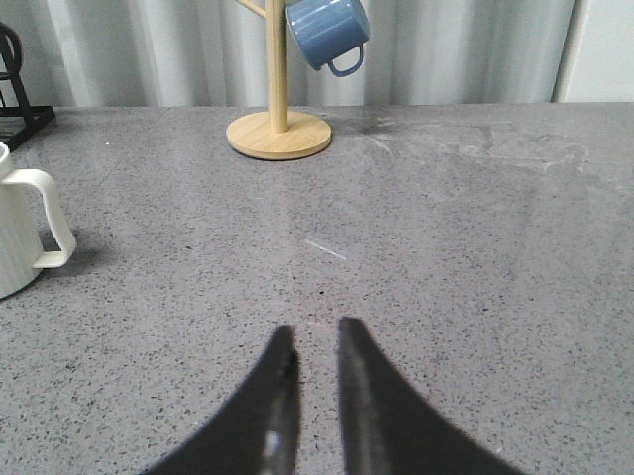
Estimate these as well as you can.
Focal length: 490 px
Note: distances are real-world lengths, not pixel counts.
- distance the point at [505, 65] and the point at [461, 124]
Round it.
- distance from the point at [505, 65] to the point at [461, 124] is roughly 14 cm
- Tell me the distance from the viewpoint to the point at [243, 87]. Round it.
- The point at [243, 87] sits 71 cm from the camera.
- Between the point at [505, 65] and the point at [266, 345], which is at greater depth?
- Between the point at [505, 65] and the point at [266, 345], the greater distance from the camera belongs to the point at [505, 65].
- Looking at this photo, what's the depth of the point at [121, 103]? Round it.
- Relative to the camera, the point at [121, 103] sits at a depth of 73 cm.
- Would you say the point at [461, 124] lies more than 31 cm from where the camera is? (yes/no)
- yes
